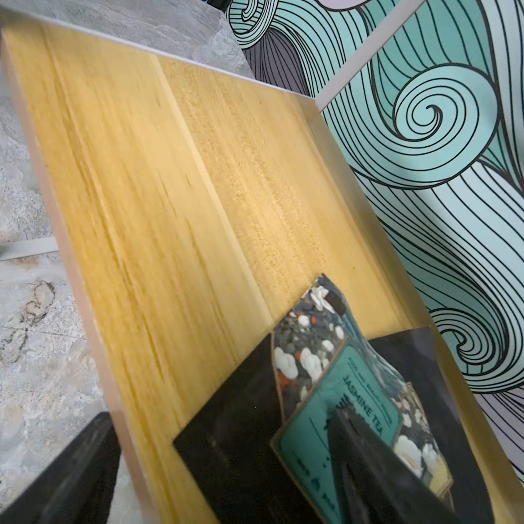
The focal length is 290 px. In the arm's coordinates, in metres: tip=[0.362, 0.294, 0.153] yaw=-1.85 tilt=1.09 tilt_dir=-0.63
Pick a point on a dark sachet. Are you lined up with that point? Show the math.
Dark sachet: pixel (421, 359)
Spot straight below the gripper: (101, 431)
Error right in the image ≈ 0.117 m
Error up in the image ≈ 0.031 m
Image right, in the arm's axes = (cos(yaw), sin(yaw)) = (cos(-1.85), sin(-1.85)) = (-0.276, -0.961)
Image up, in the arm's axes = (-sin(yaw), cos(yaw)) = (0.961, -0.276)
Move = error right * image right + error up * image up = 0.117 * (-0.276, -0.961) + 0.031 * (0.961, -0.276) = (-0.003, -0.121) m
Goal = tip + move = (0.362, 0.294) + (-0.003, -0.121) = (0.359, 0.173) m
Length of the move = sqrt((-0.003)^2 + (-0.121)^2) = 0.121 m
Lined up (within 0.02 m)? 0.121 >= 0.02, so no
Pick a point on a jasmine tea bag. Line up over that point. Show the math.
Jasmine tea bag: pixel (337, 377)
Spot straight below the gripper: (101, 431)
Error right in the image ≈ 0.037 m
Error up in the image ≈ 0.015 m
Image right, in the arm's axes = (cos(yaw), sin(yaw)) = (cos(-1.85), sin(-1.85)) = (-0.276, -0.961)
Image up, in the arm's axes = (-sin(yaw), cos(yaw)) = (0.961, -0.276)
Move = error right * image right + error up * image up = 0.037 * (-0.276, -0.961) + 0.015 * (0.961, -0.276) = (0.004, -0.040) m
Goal = tip + move = (0.362, 0.294) + (0.004, -0.040) = (0.366, 0.254) m
Length of the move = sqrt(0.004^2 + (-0.040)^2) = 0.040 m
Lined up to begin with (within 0.02 m)? 0.040 >= 0.02, so no
